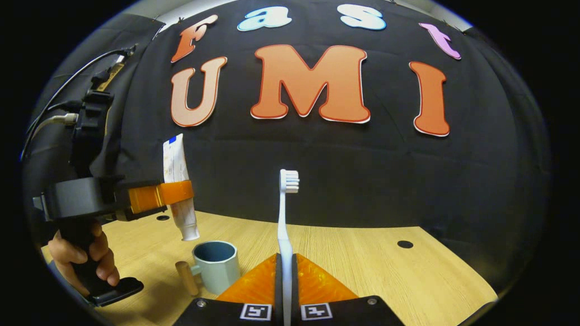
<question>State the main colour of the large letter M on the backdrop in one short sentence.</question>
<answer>The large letter M is orange.</answer>
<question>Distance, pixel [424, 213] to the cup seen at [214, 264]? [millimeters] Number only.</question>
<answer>602</answer>
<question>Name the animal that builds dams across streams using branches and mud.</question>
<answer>The beaver</answer>
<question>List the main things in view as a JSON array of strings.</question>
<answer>["toothbrush", "tube", "mug", "table", "grippers", "hand", "decorative letters"]</answer>
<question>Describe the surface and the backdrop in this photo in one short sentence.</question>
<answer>The scene is a light wooden table in front of a black cloth-like backdrop.</answer>
